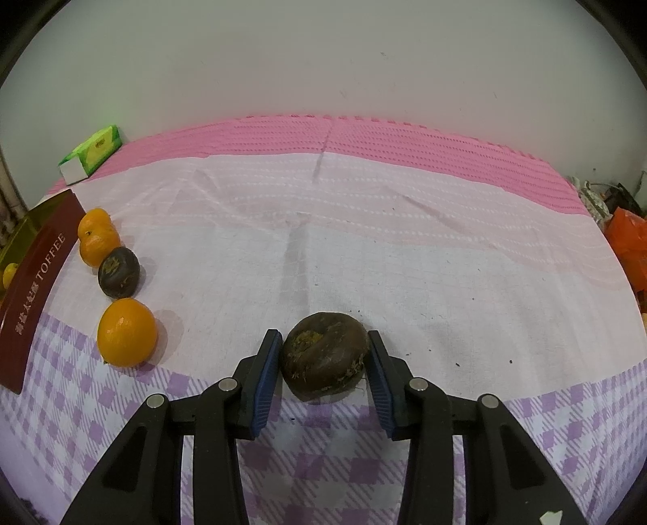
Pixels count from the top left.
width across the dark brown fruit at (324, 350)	3.7 centimetres
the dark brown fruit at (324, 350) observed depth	9.2 centimetres
